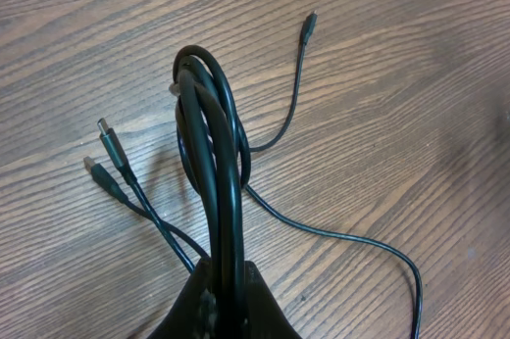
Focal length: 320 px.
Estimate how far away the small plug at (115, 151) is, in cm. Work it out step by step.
True size ~ 6.1 cm
Opposite edges: (99, 119), (132, 184)
Apparent size = sqrt((132 - 99)**2 + (184 - 119)**2) = 73 px
Depth = focal length * true size / apparent size = 320 * 6.1 / 73 = 26.7 cm
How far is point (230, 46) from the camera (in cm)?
31.0
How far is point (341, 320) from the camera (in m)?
0.275
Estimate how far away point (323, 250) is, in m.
0.286
